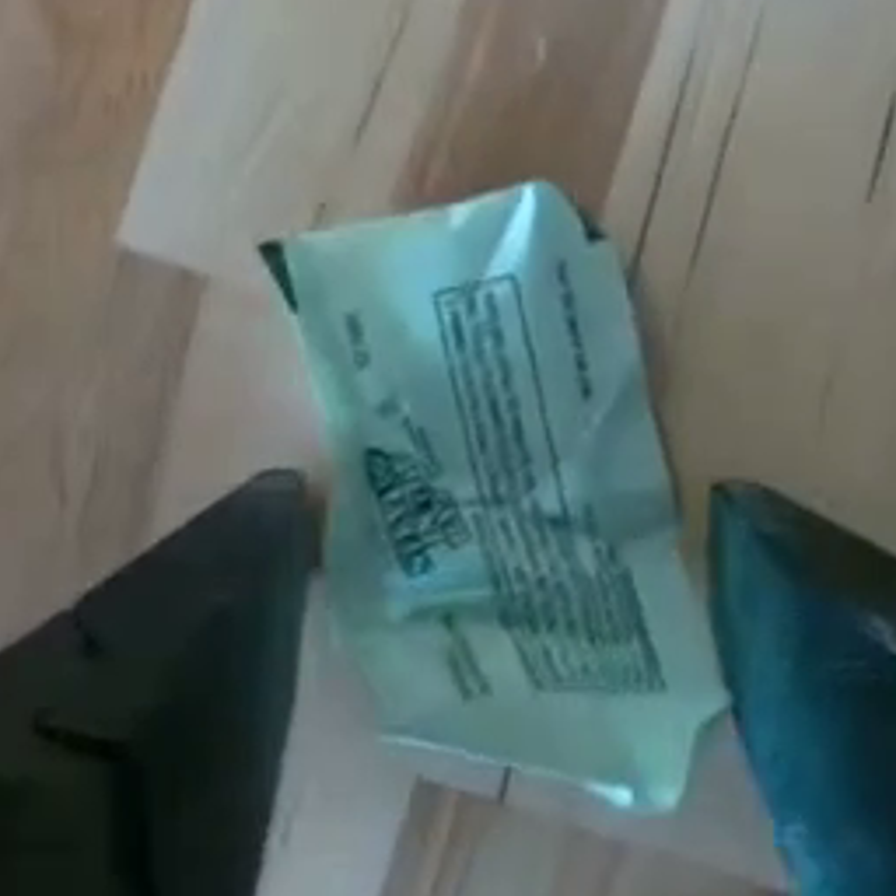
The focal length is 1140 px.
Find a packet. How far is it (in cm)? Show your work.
Position in the image: (512, 533)
Edge pixels: (425, 210), (558, 787)
Size in the image = sqrt((558 - 425)^2 + (787 - 210)^2) = 592 px
True size: about 5.7 cm
Depth = focal length * true size / size in the image = 1140 * 5.7 / 592 = 11.0 cm
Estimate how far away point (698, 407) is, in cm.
11.0
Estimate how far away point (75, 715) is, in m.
0.06
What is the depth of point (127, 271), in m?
0.11
